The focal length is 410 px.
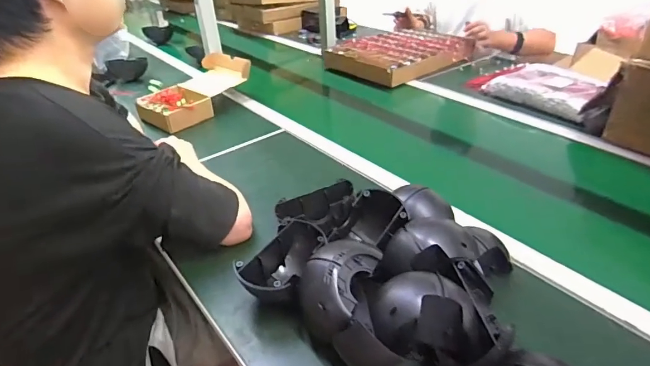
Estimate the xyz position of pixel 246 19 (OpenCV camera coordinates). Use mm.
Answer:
(-364, -754, 1909)

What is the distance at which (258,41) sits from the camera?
1.89m

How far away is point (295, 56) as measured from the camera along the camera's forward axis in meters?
1.74

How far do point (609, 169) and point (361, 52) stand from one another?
0.75 m

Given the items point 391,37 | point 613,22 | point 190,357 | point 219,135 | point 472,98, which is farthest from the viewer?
point 613,22

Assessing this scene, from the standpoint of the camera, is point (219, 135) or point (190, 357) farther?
point (219, 135)

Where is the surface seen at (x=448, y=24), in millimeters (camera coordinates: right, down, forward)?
(511, -656, 1713)

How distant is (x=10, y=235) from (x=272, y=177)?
1.462ft

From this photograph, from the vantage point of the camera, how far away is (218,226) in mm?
625

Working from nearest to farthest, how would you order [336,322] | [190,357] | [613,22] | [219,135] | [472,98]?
[336,322]
[190,357]
[219,135]
[472,98]
[613,22]

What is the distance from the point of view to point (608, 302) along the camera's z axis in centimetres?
56.0

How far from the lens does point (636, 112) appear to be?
86.7 centimetres

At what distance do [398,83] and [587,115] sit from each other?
0.49 meters

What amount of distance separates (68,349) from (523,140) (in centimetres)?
117.6

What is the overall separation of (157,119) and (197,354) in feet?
1.88

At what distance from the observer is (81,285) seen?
0.65 m

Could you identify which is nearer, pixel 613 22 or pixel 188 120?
pixel 188 120

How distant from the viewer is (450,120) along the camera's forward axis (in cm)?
169.2

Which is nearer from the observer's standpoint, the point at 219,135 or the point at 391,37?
the point at 219,135

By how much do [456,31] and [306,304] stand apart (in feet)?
4.55

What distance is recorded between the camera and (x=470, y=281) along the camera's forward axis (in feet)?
1.66

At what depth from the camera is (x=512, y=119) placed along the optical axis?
1127 millimetres

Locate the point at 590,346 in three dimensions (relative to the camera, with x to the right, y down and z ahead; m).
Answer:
(0.316, 0.195, 0.494)
